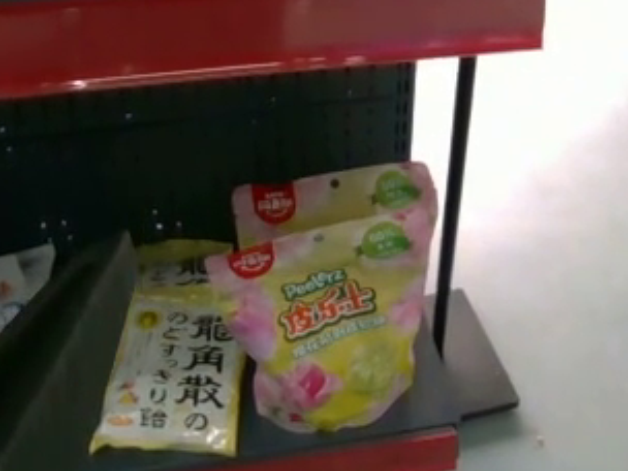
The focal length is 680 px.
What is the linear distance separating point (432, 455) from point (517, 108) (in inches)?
55.76

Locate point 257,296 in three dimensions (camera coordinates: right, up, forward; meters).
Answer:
(-0.042, -0.048, 0.526)

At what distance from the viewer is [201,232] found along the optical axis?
810mm

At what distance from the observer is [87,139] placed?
727 millimetres

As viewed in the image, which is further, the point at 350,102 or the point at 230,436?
the point at 350,102

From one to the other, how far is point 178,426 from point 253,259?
0.192m

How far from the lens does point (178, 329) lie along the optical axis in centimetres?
67.9

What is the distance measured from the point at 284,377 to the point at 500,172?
1.232m

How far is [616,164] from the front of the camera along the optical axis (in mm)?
1683

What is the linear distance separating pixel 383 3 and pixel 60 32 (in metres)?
0.142

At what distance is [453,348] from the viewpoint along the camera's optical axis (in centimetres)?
127.4

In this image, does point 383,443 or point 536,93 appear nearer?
point 383,443

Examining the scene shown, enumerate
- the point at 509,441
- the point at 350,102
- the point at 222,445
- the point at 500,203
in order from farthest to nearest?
the point at 500,203, the point at 509,441, the point at 350,102, the point at 222,445

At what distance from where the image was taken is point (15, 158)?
72.7 cm

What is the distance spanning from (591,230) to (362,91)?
3.225ft

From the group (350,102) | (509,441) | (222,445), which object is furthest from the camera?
(509,441)

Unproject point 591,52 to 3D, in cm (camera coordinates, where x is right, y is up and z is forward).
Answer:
(83.5, 54.3, 203.8)

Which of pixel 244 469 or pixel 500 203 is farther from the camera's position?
pixel 500 203

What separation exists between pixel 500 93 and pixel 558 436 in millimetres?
1056

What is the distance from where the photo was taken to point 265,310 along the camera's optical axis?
1.745ft

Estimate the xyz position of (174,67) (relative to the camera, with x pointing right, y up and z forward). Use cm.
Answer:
(-6.2, 7.5, 31.7)

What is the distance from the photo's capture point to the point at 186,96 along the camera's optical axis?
711 mm

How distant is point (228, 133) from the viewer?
2.444 feet
